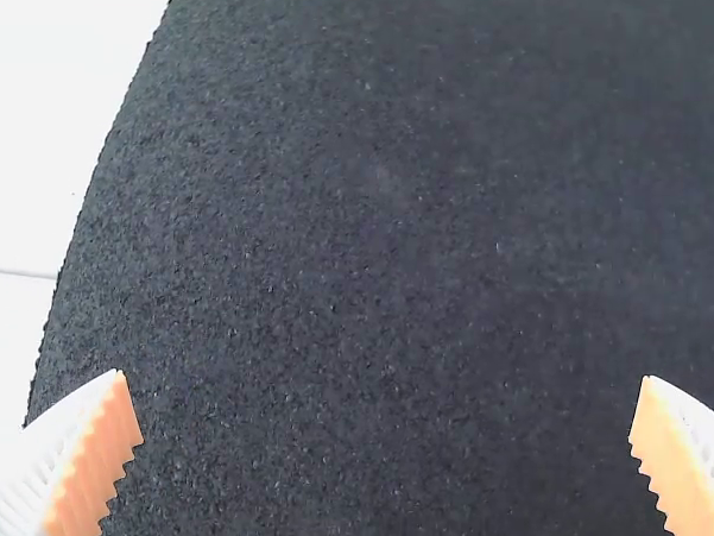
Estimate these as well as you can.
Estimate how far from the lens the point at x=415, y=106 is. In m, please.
approximately 0.281 m

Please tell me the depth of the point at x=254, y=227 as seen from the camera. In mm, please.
approximately 247 mm

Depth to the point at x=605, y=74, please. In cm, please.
approximately 30.1 cm

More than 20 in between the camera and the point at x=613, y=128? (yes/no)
no

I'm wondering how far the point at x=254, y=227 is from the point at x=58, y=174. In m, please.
approximately 0.109 m

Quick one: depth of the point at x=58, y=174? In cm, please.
approximately 27.4 cm

